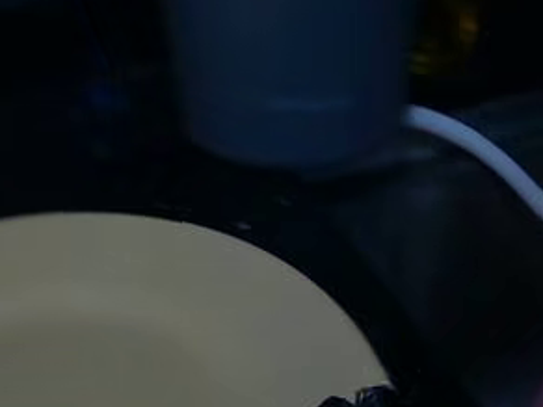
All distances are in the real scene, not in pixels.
straight-line distance the spot at [257, 253] to the spot at [12, 190]	17.1 cm
proximity winner the spot at [151, 166] vs the spot at [8, 367]	The spot at [8, 367]
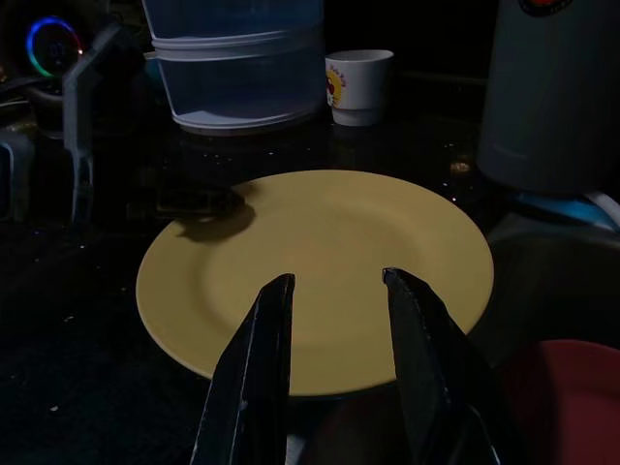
straight-line distance the spot at [78, 158] to the spot at [72, 175]	1.1 cm
proximity winner the spot at [78, 158] vs the spot at [13, 238]	The spot at [78, 158]
